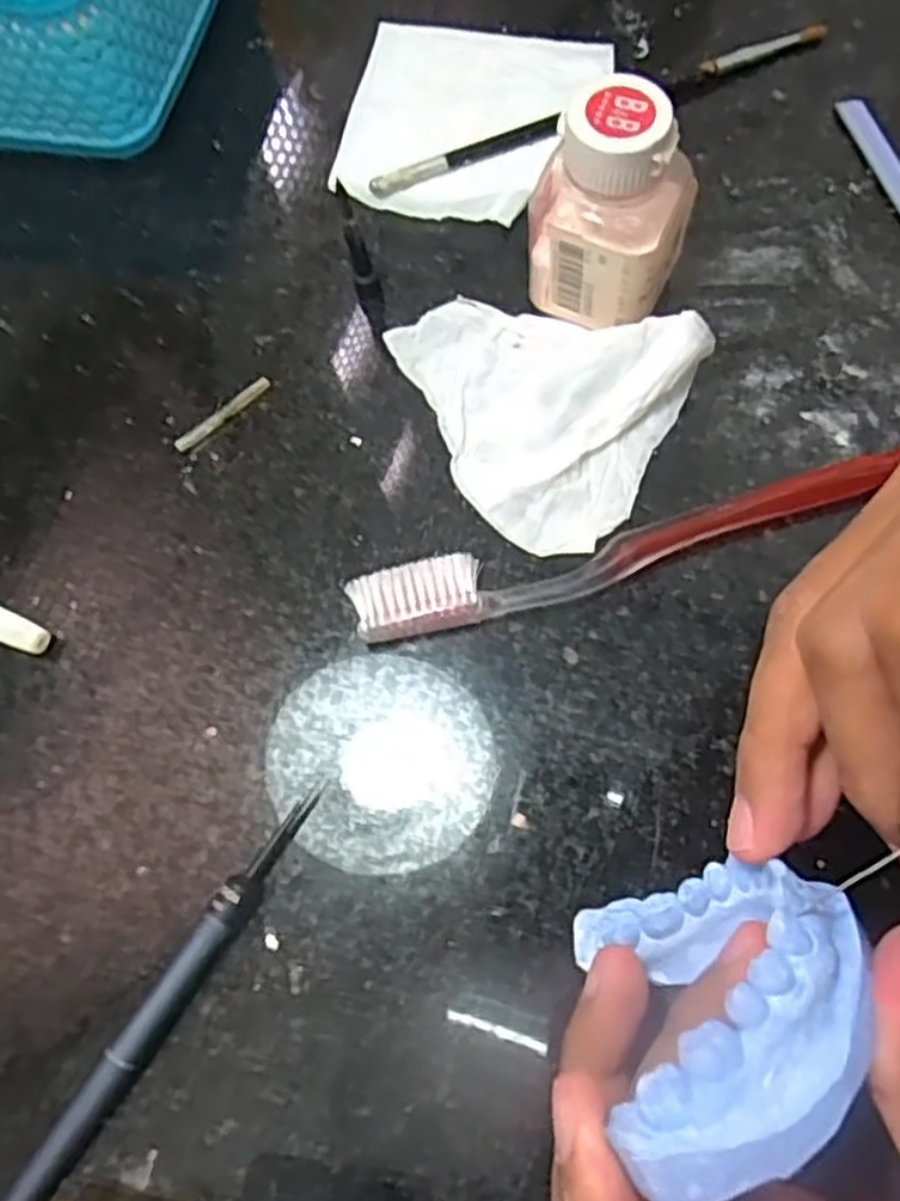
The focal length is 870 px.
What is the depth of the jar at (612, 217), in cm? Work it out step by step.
Edges: (652, 81), (570, 323)
True size parallel to the image plane ≈ 7.7 cm
Size in pixels = √((652 − 570)² + (323 − 81)²) = 256 px
Depth = focal length × true size / size in pixels = 870 × 7.7 / 256 = 26.2 cm
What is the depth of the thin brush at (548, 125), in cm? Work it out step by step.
Edges: (370, 195), (825, 35)
True size parallel to the image plane ≈ 17.9 cm
Size in pixels = √((825 − 370)² + (195 − 35)²) = 482 px
Depth = focal length × true size / size in pixels = 870 × 17.9 / 482 = 32.3 cm
